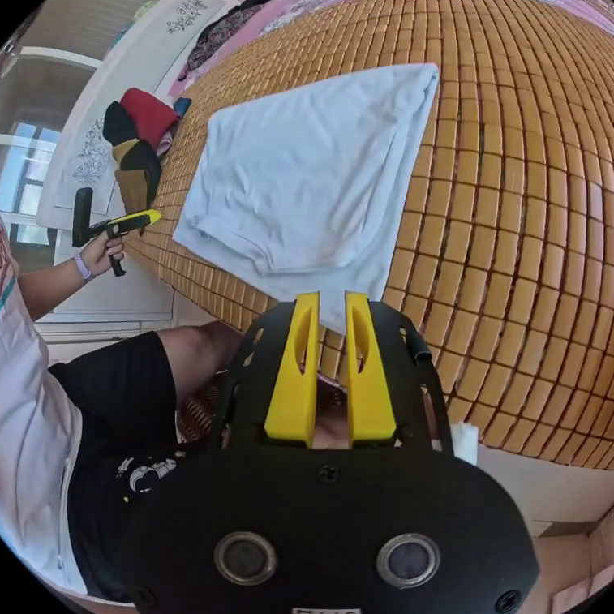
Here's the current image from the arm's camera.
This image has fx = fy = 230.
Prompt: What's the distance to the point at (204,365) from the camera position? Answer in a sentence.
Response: It's about 43.1 centimetres away.

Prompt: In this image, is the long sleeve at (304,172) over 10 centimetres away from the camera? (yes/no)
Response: Yes

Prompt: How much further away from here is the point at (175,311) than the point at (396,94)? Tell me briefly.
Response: 137.0 centimetres farther.

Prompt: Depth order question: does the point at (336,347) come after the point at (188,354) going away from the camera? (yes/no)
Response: No

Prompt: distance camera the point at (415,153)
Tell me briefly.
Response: Somewhere near 17.2 centimetres.

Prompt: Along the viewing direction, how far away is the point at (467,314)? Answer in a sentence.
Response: I'd estimate 15.5 centimetres.

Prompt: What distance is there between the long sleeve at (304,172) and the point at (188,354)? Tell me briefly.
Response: Straight line: 37.2 centimetres.

